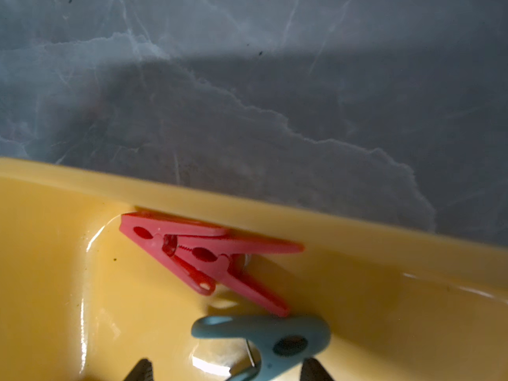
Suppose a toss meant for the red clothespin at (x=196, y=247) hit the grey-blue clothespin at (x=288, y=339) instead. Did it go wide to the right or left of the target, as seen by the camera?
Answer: right
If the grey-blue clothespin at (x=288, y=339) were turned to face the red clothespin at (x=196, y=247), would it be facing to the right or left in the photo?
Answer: left
